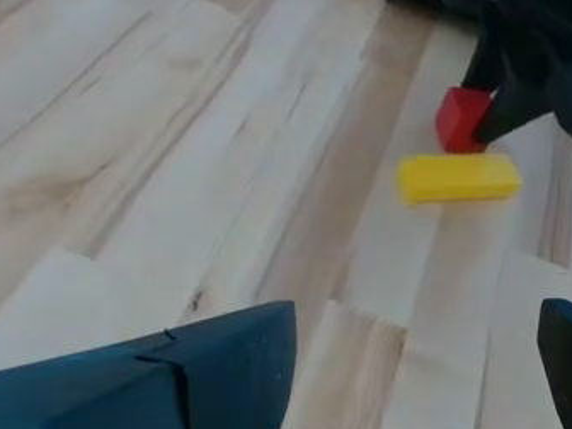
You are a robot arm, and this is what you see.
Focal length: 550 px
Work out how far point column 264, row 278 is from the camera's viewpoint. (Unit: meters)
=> 0.283 meters
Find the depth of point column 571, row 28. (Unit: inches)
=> 10.0 inches
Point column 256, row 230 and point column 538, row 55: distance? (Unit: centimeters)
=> 17.3 centimeters
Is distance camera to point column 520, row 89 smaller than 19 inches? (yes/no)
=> yes
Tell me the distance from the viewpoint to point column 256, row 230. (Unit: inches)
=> 11.8 inches
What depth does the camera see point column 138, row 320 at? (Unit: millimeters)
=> 262 millimeters
